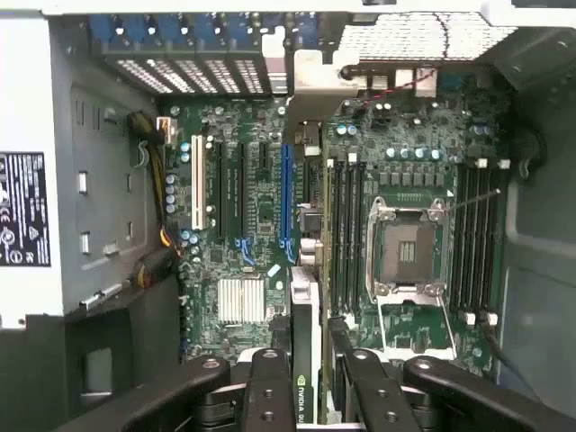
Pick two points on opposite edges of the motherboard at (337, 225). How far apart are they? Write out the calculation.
Actual span ≈ 31.3 cm
Endpoints: (168, 225), (502, 225)
Apparent span = 502 - 168 = 334 px
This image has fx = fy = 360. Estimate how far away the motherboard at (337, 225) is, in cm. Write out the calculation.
Depth = focal length · actual span / apparent span = 360 · 31.3 / 334 = 33.7 cm
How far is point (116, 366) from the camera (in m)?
0.23
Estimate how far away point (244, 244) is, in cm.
32.9
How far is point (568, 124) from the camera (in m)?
0.26
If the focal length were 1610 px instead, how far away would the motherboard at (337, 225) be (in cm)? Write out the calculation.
Depth = focal length · actual span / apparent span = 1610 · 31.3 / 334 = 150.9 cm
